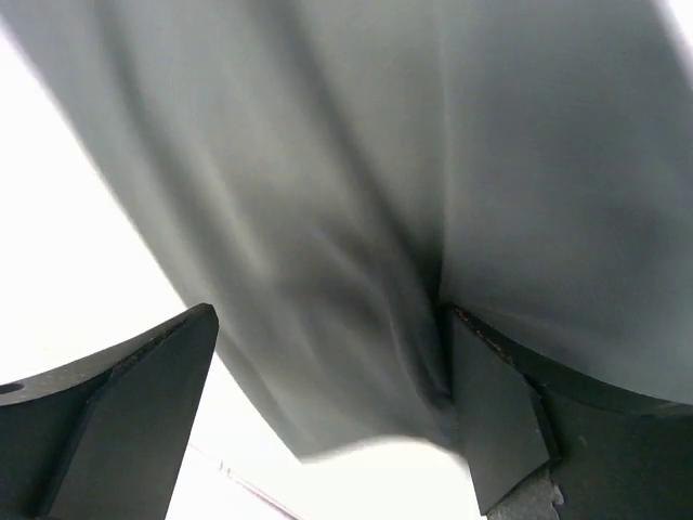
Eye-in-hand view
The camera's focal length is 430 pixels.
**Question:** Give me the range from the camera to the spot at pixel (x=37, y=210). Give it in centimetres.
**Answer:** 23.3 centimetres.

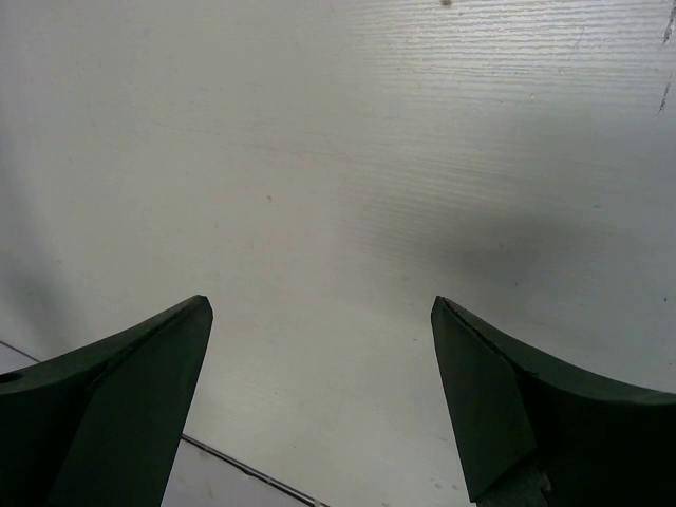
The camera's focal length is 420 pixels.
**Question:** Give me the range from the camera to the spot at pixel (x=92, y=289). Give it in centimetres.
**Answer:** 51.2 centimetres.

